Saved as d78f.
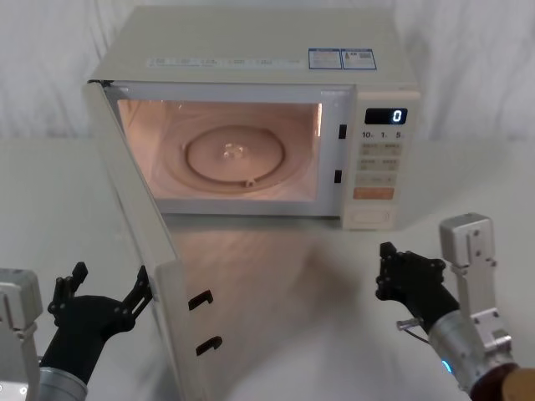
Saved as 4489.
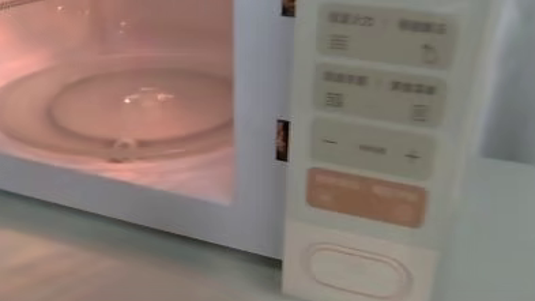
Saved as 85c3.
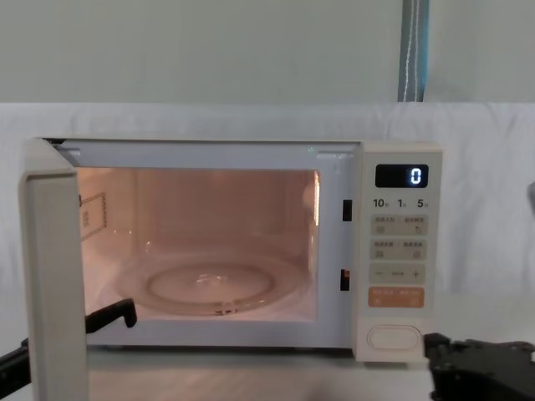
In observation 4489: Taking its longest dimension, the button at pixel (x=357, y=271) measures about 55mm.
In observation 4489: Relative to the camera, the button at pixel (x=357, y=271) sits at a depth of 285mm.
